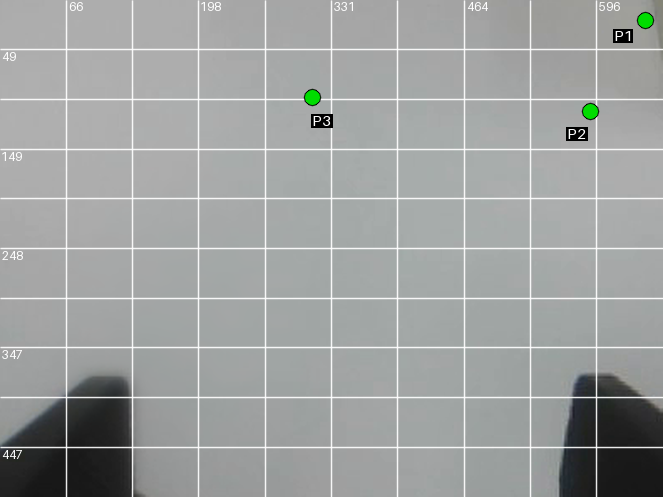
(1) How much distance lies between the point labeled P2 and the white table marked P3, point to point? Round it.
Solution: I'd say 14 cm.
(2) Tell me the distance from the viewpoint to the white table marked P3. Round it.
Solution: It's about 42 cm away.
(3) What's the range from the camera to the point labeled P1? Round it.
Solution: Depth: 44 cm.
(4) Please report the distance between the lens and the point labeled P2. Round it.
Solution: It's 41 cm away.
